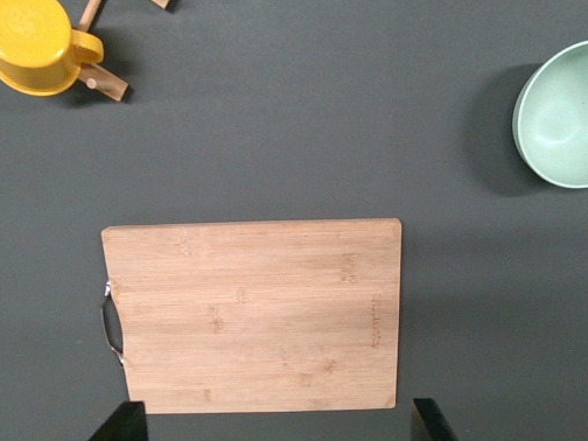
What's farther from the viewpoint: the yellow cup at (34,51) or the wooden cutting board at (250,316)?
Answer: The wooden cutting board.
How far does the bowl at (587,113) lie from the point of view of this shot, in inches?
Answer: ~18.2 inches.
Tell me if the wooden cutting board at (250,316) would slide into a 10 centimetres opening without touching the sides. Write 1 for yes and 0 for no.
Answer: 0
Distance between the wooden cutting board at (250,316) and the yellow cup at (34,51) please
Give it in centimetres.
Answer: ~32.4 centimetres.
